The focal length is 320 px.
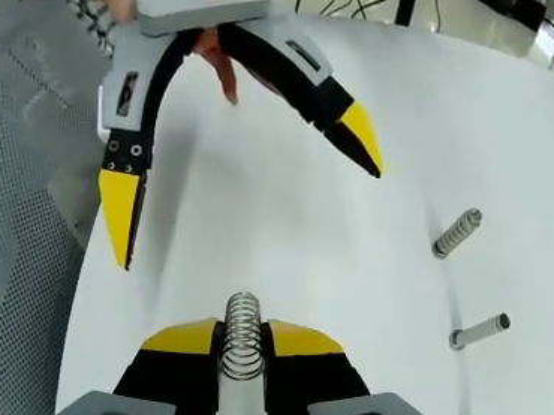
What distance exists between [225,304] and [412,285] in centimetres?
14.1

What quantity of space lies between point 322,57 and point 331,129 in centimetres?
4.7

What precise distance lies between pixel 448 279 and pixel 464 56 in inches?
17.07

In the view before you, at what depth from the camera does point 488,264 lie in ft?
0.783

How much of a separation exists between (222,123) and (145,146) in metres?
0.168

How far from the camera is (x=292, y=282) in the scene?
0.223 m

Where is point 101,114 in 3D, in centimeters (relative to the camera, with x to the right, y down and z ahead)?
(-8.9, -4.7, 13.9)

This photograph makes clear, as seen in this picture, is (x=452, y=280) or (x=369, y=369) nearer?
(x=369, y=369)

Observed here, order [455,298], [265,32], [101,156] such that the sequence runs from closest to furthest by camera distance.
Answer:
1. [265,32]
2. [455,298]
3. [101,156]

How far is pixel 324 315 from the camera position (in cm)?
21.1

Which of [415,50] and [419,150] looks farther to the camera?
[415,50]

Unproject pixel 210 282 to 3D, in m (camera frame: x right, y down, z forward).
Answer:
(-0.046, 0.054, 0.218)

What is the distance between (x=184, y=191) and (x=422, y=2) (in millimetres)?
3547

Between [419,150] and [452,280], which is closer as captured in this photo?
[452,280]

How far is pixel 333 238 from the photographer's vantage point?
244 mm

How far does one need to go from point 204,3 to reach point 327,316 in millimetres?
206

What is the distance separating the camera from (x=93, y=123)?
0.267m

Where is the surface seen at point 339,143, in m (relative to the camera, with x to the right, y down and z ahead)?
(0.040, -0.040, 0.195)

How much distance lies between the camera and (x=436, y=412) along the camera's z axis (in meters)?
0.173

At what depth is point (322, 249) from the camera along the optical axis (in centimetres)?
23.9

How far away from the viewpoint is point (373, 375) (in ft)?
0.621

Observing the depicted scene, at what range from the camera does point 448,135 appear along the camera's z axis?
322 mm

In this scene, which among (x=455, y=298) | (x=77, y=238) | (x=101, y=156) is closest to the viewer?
(x=455, y=298)
